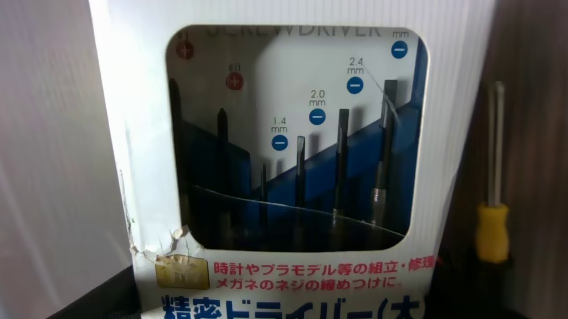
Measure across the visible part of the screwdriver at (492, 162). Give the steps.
True size ≈ 7.3 cm
Endpoints: (492, 84), (492, 262)
Size in the image = 262 − 84 = 178 px
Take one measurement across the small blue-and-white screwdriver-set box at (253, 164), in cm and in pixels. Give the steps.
True size ≈ 7.2 cm
Endpoints: (116, 164), (458, 164)
Size in the image = 458 − 116 = 342 px
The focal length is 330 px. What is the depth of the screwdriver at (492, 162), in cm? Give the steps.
Depth = focal length × true size / size in the image = 330 × 7.3 / 178 = 13.5 cm
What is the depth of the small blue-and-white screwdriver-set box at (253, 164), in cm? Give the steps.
Depth = focal length × true size / size in the image = 330 × 7.2 / 342 = 6.9 cm
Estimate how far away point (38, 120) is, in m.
0.172
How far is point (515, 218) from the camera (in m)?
0.145
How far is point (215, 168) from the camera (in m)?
0.077
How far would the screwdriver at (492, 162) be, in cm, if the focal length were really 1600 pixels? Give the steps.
Depth = focal length × true size / size in the image = 1600 × 7.3 / 178 = 65.6 cm
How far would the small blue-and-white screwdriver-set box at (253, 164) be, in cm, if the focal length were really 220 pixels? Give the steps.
Depth = focal length × true size / size in the image = 220 × 7.2 / 342 = 4.6 cm
